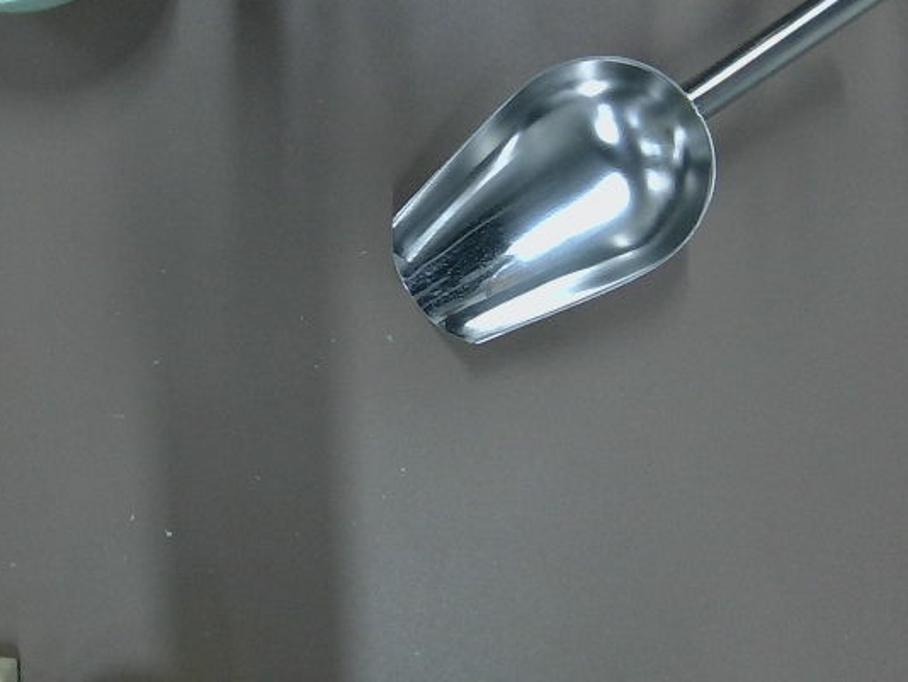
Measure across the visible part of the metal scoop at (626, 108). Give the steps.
True span ≈ 8.2 cm
Edges: (578, 61), (712, 194)
Span in the image = sqrt((712 - 578)^2 + (194 - 61)^2) = 189 px
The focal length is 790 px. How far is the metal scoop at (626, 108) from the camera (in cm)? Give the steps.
Distance from the camera = focal length * true span / span in the image = 790 * 8.2 / 189 = 34.3 cm
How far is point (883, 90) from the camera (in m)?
0.374
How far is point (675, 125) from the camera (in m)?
0.341
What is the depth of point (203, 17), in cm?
39.3
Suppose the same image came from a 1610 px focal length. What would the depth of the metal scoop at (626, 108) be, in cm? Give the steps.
Distance from the camera = focal length * true span / span in the image = 1610 * 8.2 / 189 = 69.9 cm
